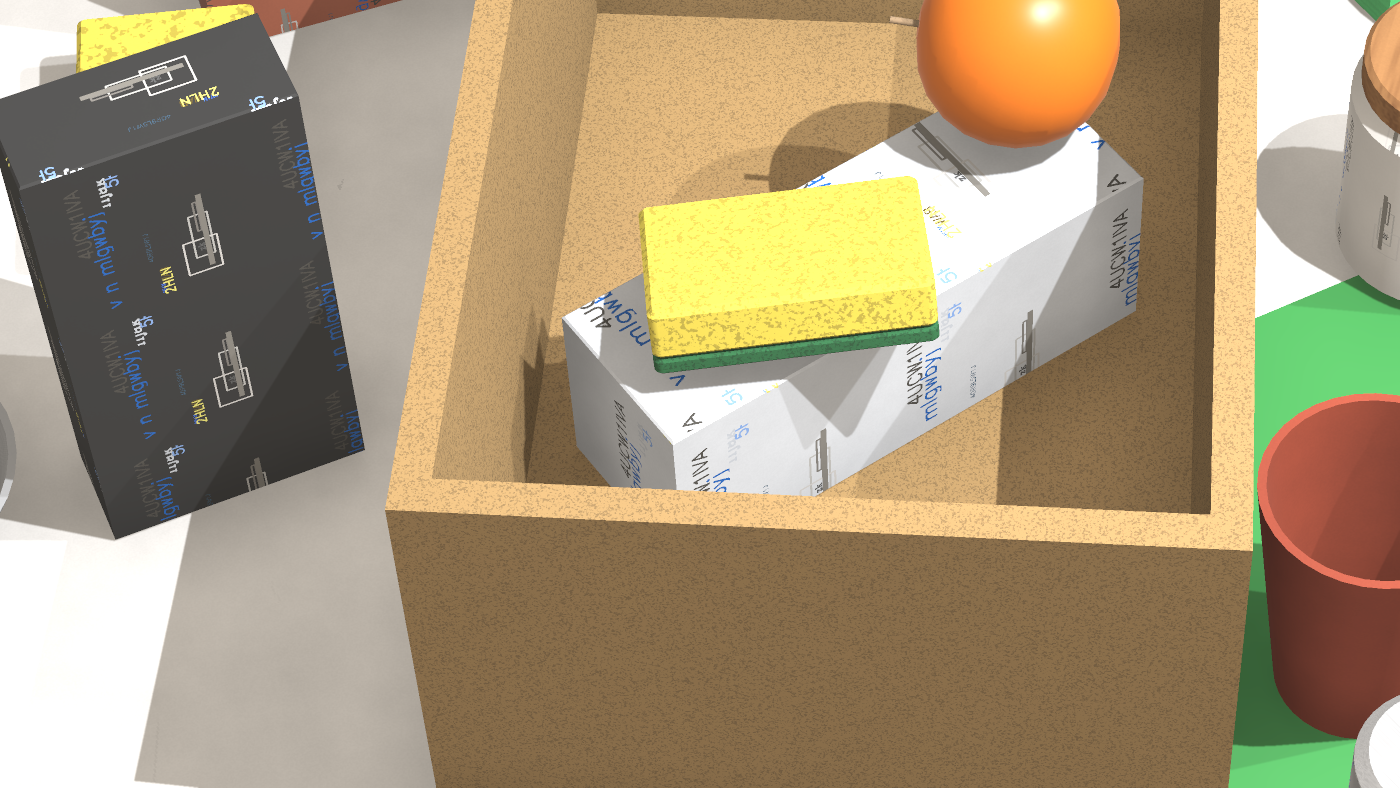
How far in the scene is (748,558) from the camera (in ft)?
3.941

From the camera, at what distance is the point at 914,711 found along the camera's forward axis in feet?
4.127

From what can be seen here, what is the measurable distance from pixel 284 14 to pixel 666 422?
0.310 metres

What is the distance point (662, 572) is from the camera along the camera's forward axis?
1211 mm

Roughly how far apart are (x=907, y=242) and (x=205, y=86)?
23.8 cm

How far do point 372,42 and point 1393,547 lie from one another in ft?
1.520

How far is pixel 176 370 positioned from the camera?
1.356 metres

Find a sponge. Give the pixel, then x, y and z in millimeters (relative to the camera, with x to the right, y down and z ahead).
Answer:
(787, 274), at (29, -40, 1322)

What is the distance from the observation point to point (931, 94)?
137.4 centimetres

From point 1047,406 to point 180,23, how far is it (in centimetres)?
36.8

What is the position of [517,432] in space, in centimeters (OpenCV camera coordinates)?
(-6.4, 1.3, 138.5)

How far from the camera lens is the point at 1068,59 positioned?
134.8 centimetres

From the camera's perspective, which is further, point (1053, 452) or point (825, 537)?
point (1053, 452)

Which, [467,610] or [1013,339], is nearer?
[467,610]

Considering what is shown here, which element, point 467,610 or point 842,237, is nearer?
point 467,610

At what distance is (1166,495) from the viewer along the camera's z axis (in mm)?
1396

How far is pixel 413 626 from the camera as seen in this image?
1247 millimetres

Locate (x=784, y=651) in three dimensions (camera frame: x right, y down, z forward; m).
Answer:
(0.026, 0.080, 1.238)
